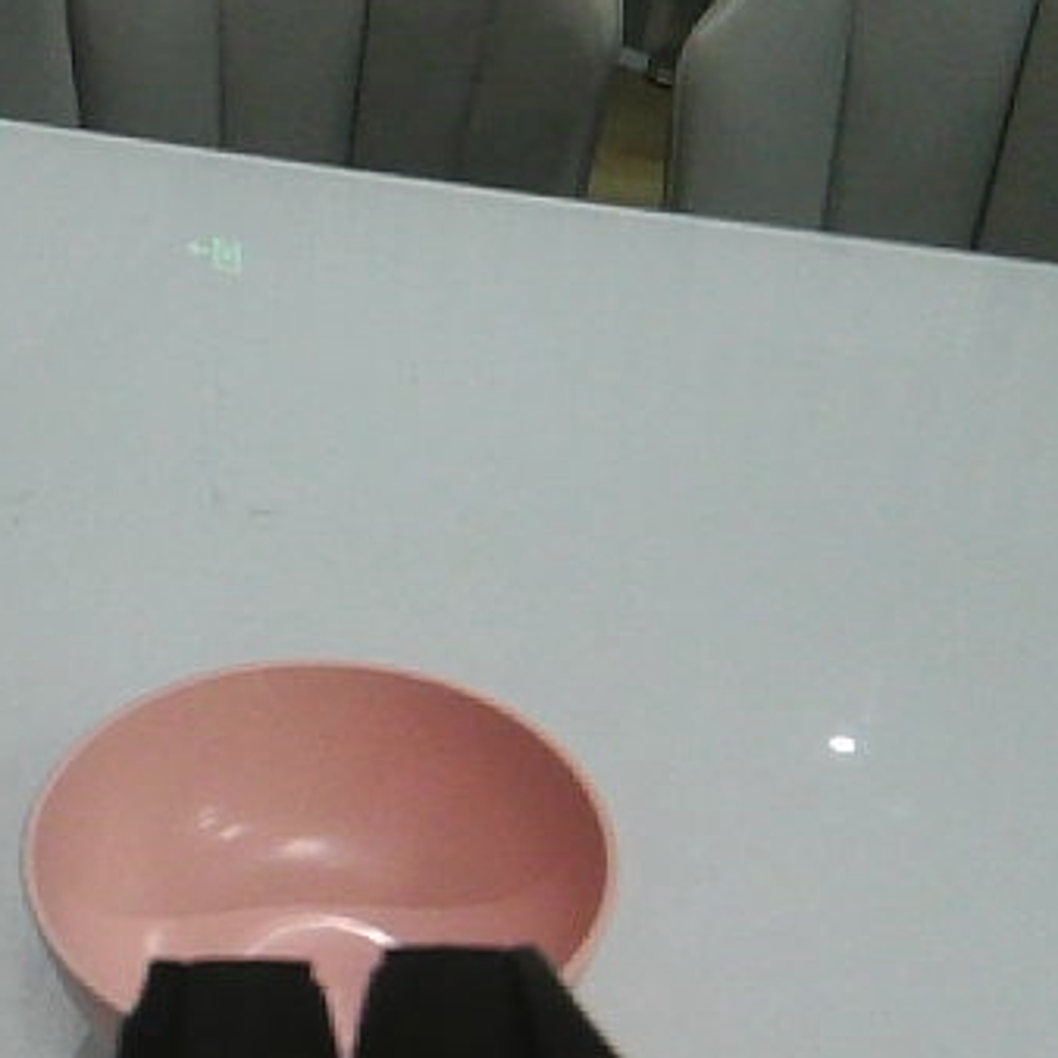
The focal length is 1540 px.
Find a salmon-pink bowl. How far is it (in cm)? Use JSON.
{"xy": [295, 812], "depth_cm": 40.8}
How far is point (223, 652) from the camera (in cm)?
50.9
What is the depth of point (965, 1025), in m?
0.382
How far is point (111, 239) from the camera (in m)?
0.808
